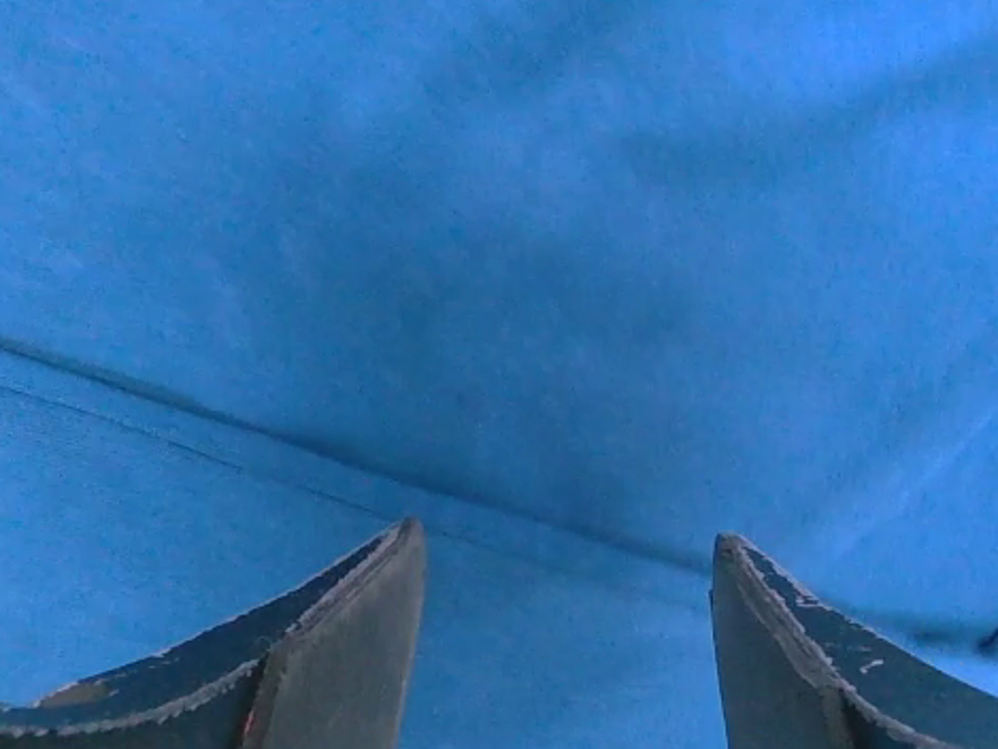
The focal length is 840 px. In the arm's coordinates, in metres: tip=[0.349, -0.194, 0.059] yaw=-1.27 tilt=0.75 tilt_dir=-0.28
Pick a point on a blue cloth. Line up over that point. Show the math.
Blue cloth: pixel (860, 254)
Where the gripper would land: (481, 478)
Error right in the picture: about 0.102 m
Error up in the picture: about 0.049 m
Picture right, in the arm's axes = (cos(yaw), sin(yaw)) = (cos(-1.27), sin(-1.27)) = (0.296, -0.955)
Picture up, in the arm's axes = (-sin(yaw), cos(yaw)) = (0.955, 0.296)
Move = error right * picture right + error up * picture up = 0.102 * (0.296, -0.955) + 0.049 * (0.955, 0.296) = (0.077, -0.083) m
New position = tip + move = (0.349, -0.194) + (0.077, -0.083) = (0.426, -0.277) m
Distance to move = sqrt(0.077^2 + (-0.083)^2) = 0.113 m
Lined up to begin with (within 0.02 m)? 0.113 >= 0.02, so no
